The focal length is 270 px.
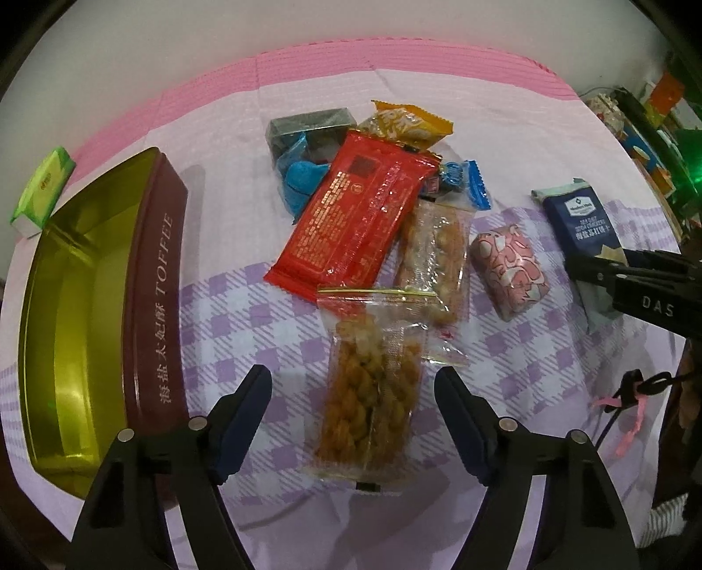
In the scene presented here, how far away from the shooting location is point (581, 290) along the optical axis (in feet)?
0.454

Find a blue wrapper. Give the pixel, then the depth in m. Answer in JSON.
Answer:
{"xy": [301, 184], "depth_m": 0.142}

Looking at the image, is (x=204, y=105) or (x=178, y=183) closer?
(x=178, y=183)

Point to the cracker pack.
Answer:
[579, 219]

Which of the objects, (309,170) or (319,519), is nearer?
(319,519)

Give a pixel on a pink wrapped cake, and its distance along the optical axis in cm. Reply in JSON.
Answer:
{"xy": [509, 272], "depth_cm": 12.6}

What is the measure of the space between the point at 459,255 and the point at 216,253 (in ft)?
0.470

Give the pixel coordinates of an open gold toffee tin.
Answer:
(70,307)

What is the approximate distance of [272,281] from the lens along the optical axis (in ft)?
0.472

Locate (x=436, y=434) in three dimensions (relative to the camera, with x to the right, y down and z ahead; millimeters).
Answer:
(44, 71, 118)

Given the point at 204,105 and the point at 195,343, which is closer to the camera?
the point at 195,343

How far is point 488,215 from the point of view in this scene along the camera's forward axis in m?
0.164

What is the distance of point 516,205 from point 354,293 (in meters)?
0.147

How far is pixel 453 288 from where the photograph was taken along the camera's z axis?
0.420 ft

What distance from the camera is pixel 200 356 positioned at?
0.432 feet

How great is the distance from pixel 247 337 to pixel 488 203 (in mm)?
175

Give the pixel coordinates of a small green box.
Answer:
(42, 189)

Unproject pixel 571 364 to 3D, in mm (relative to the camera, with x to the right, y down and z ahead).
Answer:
(144, 46, 126)

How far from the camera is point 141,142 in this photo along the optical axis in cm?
21.0

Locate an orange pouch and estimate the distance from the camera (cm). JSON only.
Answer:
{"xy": [406, 125], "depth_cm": 15.1}

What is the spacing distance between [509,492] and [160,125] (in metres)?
0.410

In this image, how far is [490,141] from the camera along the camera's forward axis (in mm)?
195

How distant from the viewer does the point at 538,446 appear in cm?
5.8
